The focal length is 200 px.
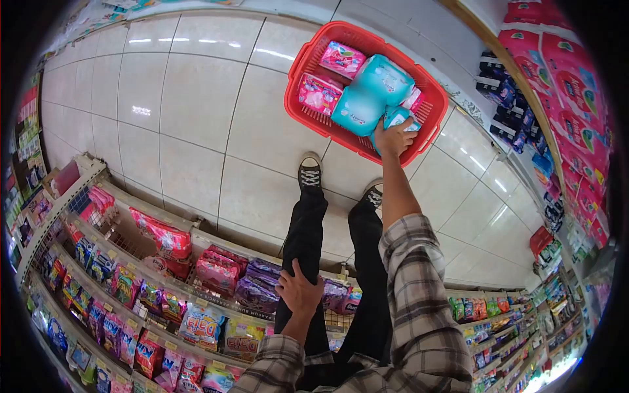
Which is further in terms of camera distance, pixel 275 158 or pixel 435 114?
pixel 275 158

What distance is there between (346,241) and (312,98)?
743 millimetres

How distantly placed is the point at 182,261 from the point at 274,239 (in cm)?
53.9

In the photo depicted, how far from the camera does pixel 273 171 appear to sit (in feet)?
2.689

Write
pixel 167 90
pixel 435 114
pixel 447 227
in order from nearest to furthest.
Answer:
pixel 435 114 → pixel 167 90 → pixel 447 227

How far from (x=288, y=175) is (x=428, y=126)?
55.9 cm

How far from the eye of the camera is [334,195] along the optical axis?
0.850 metres

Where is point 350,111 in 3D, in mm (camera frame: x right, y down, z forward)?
(91, -221, 471)

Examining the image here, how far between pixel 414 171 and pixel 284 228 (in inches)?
25.75

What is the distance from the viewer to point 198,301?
25.50 inches

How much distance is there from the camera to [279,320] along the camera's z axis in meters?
0.447

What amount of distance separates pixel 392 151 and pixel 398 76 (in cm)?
20.3

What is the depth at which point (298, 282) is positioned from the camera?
0.467 meters

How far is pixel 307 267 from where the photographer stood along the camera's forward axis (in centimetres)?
53.2

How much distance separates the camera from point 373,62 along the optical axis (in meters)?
0.392

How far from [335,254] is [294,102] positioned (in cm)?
83.9

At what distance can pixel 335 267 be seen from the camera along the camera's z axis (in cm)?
112.0

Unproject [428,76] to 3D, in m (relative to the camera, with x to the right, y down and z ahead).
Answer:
(0.283, -0.305, 0.374)

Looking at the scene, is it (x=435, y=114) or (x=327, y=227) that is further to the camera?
(x=327, y=227)

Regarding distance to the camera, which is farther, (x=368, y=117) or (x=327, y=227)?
(x=327, y=227)

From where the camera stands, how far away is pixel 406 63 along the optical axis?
1.223 ft

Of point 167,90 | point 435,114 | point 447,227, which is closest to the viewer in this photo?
point 435,114

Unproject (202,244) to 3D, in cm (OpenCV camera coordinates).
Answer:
(-55.3, 22.4, 86.8)
